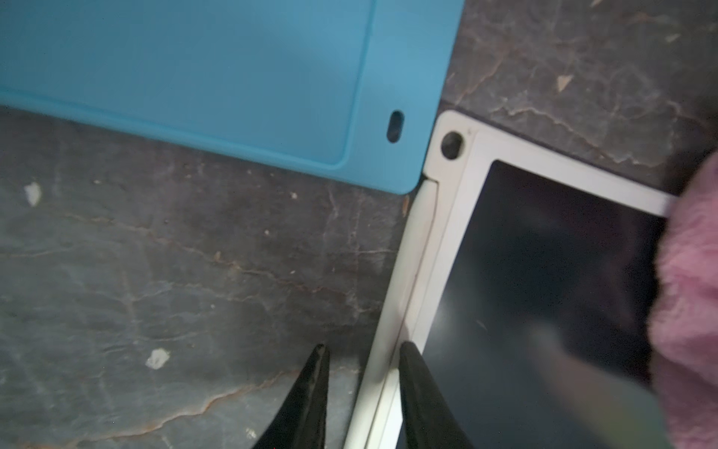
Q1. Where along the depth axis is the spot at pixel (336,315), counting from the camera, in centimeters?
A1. 9.3 cm

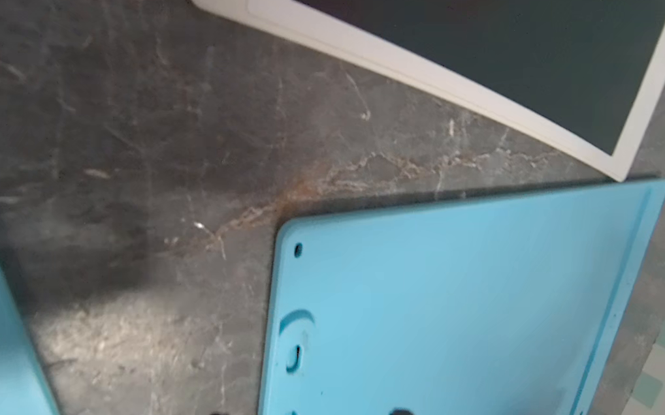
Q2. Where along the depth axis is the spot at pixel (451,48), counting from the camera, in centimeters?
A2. 14.2 cm

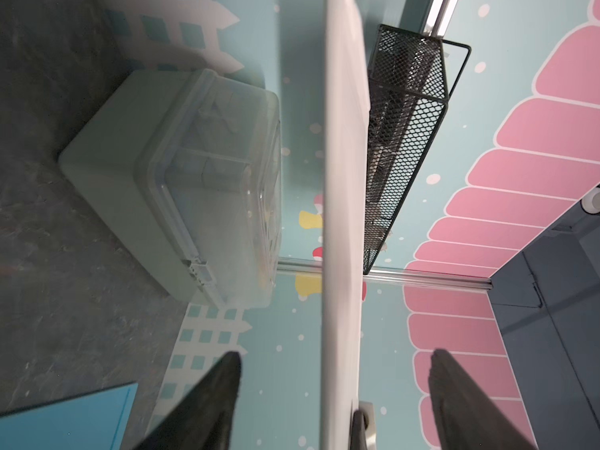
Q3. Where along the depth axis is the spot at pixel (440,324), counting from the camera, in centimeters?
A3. 79.6 cm

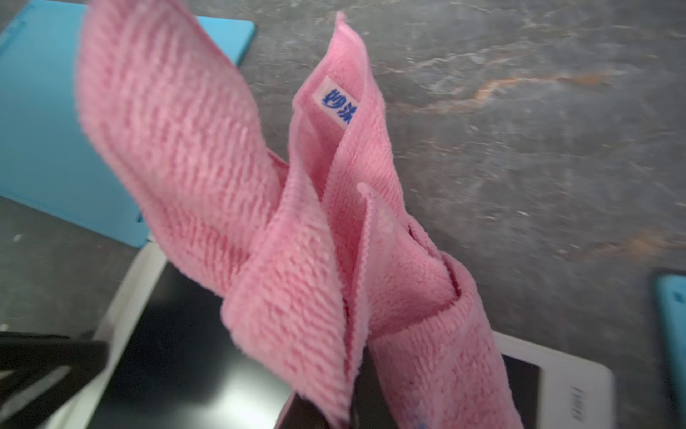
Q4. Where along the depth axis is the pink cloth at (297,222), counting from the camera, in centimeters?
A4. 5.9 cm

